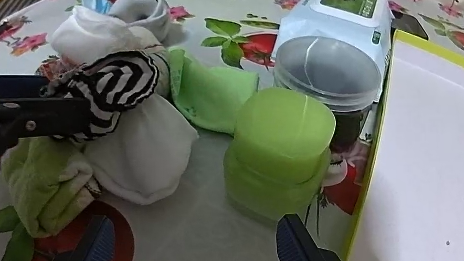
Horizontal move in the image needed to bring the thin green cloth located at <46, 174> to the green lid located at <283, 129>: right.
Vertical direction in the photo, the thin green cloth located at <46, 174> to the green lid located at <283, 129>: up.
